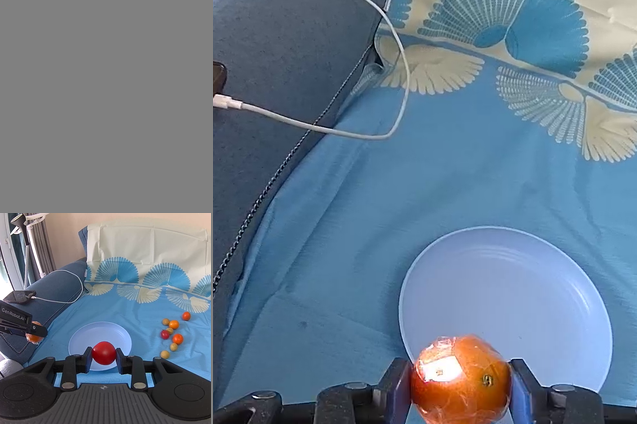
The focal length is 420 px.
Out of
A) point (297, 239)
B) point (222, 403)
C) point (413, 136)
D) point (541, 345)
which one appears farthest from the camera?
point (413, 136)

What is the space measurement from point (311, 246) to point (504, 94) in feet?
1.206

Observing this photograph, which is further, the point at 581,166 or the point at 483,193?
the point at 581,166

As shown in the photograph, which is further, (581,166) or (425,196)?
(581,166)

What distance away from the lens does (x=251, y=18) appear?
344 mm

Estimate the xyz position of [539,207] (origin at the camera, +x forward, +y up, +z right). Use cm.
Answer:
(45.1, 0.7, 12.6)

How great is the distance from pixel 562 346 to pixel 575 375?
0.029 meters

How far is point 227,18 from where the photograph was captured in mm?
330

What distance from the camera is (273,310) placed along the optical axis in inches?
12.78

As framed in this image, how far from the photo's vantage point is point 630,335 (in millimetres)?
366

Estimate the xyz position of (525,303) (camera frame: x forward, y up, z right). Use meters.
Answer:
(0.367, -0.083, 0.091)

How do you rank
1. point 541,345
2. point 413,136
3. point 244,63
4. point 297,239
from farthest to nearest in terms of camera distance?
1. point 413,136
2. point 297,239
3. point 541,345
4. point 244,63

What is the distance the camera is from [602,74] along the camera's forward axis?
58.7 cm

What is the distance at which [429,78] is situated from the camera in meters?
0.582

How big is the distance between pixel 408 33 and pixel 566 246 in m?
0.381

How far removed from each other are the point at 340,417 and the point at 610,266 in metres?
0.402

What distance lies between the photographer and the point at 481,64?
0.617m

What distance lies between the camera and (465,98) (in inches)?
22.27

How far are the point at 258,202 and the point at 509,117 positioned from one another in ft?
1.145

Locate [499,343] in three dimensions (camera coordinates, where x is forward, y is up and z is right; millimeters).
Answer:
(339, -111, 63)

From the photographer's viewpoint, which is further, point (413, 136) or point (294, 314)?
point (413, 136)

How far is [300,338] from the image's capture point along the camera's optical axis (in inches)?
12.38

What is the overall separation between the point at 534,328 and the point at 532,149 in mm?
242
